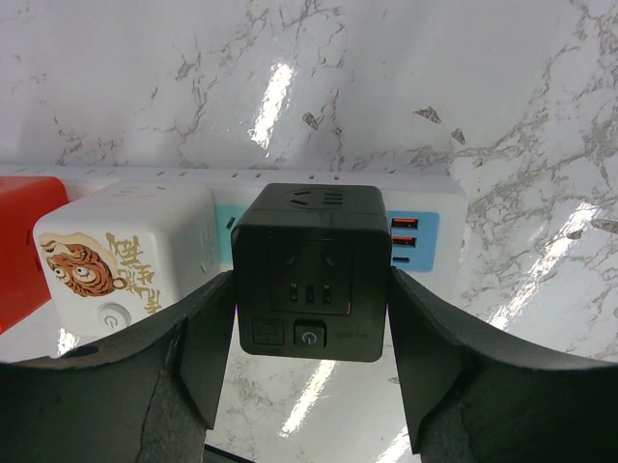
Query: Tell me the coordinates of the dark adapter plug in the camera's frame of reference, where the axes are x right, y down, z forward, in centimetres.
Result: (-0.1, 0.4, 13.4)
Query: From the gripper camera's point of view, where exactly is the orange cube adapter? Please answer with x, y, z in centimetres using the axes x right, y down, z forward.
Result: (-13.6, -1.7, 17.7)
